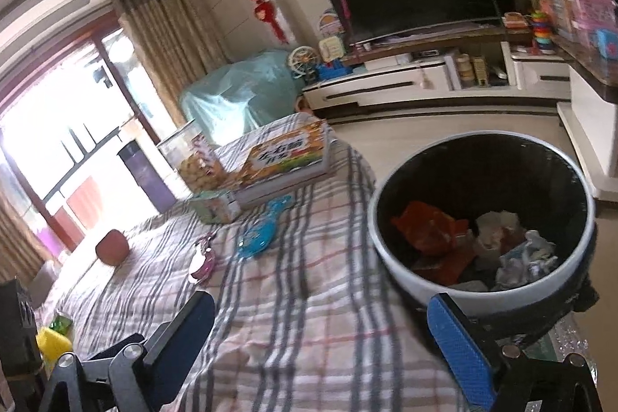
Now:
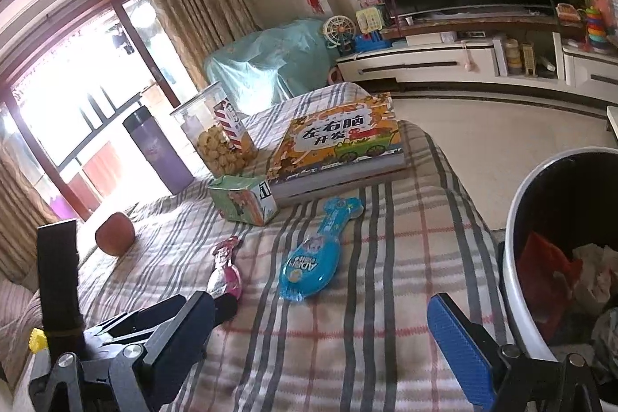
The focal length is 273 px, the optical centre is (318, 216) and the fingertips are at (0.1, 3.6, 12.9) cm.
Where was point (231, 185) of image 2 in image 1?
[207, 196]
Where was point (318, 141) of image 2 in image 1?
[269, 161]
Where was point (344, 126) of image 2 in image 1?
[288, 148]
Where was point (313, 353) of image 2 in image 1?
[259, 289]
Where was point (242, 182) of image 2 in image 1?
[215, 193]
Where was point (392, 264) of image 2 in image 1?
[306, 229]
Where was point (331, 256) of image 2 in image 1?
[270, 229]
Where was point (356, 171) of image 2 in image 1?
[291, 178]
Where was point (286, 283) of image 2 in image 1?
[242, 248]
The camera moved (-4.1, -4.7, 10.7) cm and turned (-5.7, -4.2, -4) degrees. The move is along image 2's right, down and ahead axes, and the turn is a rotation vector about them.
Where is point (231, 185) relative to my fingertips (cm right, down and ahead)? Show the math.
Same point in image 1: (207, 196)
Lens distortion: small
With the camera's turn undone = (207, 196) rotated by (5.7, 4.2, 4) degrees = (231, 162)
Disparity in y = 162 - 185 = -23 px
Pixels from centre = 162 - 216 = -54 px
Depth = (focal length * move down - pixels from centre * move ahead) / disparity = (273 * (-4.7) - (-54) * 10.7) / (-23) = (-1283.1 - (-577.8)) / (-23) = -705.3 / (-23) = 30.7 cm
Right of the camera: about -10.2 cm
Down from the camera: about -3.6 cm
Offset = (right, down, depth) - fingertips = (-10.2, -3.6, 30.7) - (0.1, 3.6, 12.9) = (-10.3, -7.2, 17.8) cm
Is that point where the fingertips would close? no
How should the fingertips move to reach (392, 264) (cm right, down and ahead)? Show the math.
Same point in image 1: (306, 229)
Lens distortion: small
With the camera's turn undone = (306, 229) rotated by (5.7, 4.2, 4) degrees = (326, 202)
Disparity in x = 326 - 392 = -66 px
Pixels from centre = 326 - 318 = 8 px
Depth = (focal length * move right - pixels from centre * move ahead) / disparity = (273 * (-4.1) - 8 * 10.7) / (-66) = (-1119.3 - 85.6) / (-66) = -1204.9 / (-66) = 18.3 cm
Right of the camera: about 5.1 cm
Down from the camera: about 3.3 cm
Offset = (right, down, depth) - fingertips = (5.1, 3.3, 18.3) - (0.1, 3.6, 12.9) = (5.0, -0.3, 5.4) cm
Is that point where the fingertips would close? no
